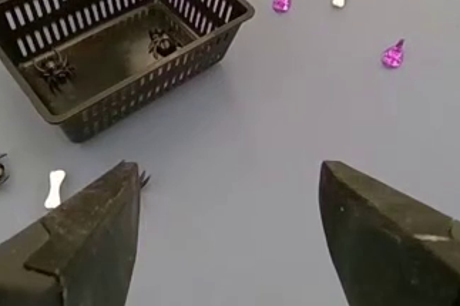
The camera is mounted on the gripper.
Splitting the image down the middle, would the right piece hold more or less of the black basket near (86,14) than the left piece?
less
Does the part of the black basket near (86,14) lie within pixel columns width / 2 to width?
no
